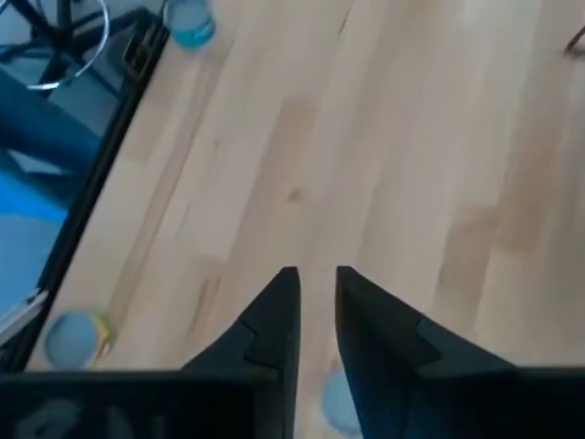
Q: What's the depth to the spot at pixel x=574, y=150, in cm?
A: It's 47.1 cm away.
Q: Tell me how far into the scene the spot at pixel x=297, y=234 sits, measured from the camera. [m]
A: Around 0.468 m.
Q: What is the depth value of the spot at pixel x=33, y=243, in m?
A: Estimated at 1.384 m.
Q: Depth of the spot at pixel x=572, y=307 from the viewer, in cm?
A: I'd say 43.1 cm.
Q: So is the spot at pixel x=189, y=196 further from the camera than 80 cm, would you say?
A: No
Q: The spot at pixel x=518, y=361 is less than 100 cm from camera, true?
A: Yes
